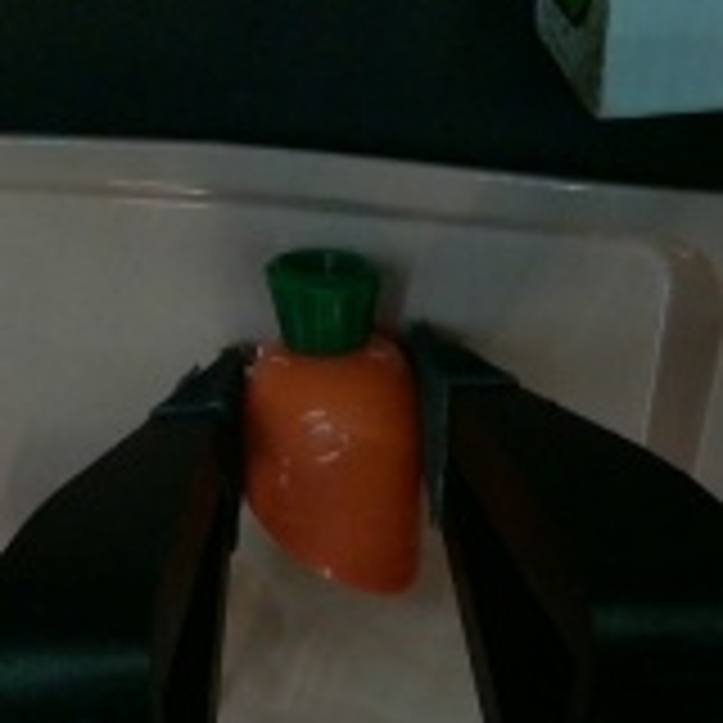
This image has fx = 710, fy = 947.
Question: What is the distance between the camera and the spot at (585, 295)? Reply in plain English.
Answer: That's 123 millimeters.

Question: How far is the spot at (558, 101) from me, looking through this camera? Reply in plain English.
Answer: About 112 millimeters from the camera.

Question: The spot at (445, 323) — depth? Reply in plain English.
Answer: 125 millimeters, roughly.

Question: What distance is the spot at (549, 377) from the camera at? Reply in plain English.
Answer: The spot at (549, 377) sits about 130 millimeters away.

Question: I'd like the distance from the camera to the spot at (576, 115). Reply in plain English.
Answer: Maybe 113 millimeters.

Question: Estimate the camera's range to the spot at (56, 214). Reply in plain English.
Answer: Somewhere near 116 millimeters.

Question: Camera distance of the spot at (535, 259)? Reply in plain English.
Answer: Its depth is about 120 millimeters.

